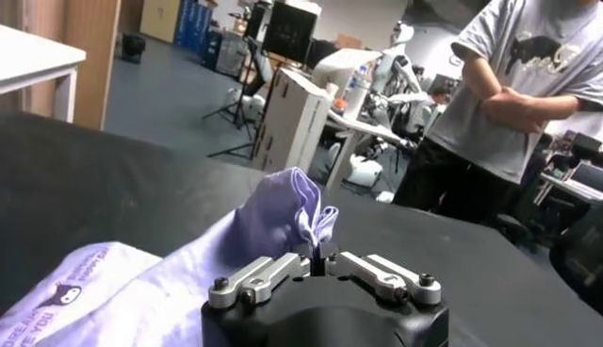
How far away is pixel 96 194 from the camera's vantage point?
1.254ft

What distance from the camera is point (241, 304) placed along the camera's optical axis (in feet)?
0.519

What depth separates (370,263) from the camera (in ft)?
0.636

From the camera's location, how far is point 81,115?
1.920 metres

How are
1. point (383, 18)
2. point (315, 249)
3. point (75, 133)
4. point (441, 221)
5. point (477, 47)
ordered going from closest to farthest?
point (315, 249) < point (75, 133) < point (441, 221) < point (477, 47) < point (383, 18)

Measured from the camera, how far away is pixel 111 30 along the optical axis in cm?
166.9

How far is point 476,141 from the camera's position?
110.8 centimetres

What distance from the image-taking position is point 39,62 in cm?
74.8

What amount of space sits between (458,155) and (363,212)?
0.721 meters

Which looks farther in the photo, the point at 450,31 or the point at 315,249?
the point at 450,31

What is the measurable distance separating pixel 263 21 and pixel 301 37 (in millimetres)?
1016

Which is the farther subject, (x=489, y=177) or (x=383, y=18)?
(x=383, y=18)

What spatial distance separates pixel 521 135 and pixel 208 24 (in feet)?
21.484

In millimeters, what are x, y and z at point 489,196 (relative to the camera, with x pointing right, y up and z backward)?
(702, -81, -1151)

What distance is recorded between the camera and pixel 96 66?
5.831ft

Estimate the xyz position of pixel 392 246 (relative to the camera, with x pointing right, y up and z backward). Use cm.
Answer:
(15.7, -12.4, -53.4)

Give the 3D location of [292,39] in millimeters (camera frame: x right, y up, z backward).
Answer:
(-62, 905, -2064)

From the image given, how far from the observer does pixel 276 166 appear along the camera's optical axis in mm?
1516

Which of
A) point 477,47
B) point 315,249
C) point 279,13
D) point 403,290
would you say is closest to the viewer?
point 403,290

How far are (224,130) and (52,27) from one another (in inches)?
65.30

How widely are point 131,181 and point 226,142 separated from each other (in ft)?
8.306

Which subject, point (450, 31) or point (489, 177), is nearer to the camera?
point (489, 177)

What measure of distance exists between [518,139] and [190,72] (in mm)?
4995
